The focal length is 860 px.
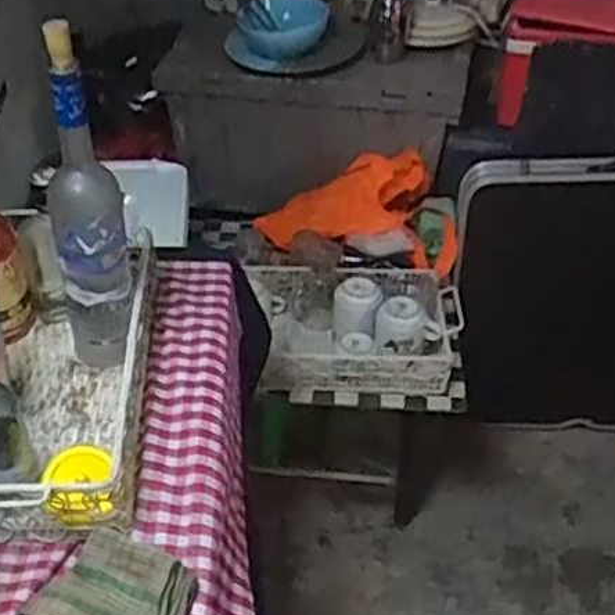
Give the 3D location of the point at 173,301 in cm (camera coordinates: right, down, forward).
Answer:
(-16.4, -0.8, 105.3)

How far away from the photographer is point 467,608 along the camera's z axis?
161.8 cm

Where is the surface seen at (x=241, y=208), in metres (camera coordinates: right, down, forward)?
(-0.146, -0.215, 1.919)

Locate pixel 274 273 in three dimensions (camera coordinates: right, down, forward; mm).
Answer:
(-61, -61, 1596)

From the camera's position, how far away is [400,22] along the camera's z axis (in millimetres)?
1588

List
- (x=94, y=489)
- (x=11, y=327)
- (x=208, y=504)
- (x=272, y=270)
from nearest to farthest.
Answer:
(x=94, y=489) → (x=208, y=504) → (x=11, y=327) → (x=272, y=270)

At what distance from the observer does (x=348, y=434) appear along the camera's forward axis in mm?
1744

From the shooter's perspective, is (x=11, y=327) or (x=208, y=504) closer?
(x=208, y=504)

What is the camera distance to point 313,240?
1555mm

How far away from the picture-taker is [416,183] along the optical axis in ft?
5.606

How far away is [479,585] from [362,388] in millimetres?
513

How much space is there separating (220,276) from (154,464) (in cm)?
32.0

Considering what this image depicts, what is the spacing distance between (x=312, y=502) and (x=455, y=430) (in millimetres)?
396

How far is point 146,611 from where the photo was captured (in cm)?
71.2

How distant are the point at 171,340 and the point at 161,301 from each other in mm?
65

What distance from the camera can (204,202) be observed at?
6.401ft

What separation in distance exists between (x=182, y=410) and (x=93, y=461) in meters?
0.128

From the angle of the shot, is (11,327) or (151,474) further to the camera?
(11,327)

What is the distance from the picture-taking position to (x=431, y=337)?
4.860ft

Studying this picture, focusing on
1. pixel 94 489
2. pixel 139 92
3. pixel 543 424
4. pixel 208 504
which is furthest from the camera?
pixel 543 424

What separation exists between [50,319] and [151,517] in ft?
1.076

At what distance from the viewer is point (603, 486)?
185.8 cm

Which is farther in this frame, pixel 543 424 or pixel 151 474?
pixel 543 424
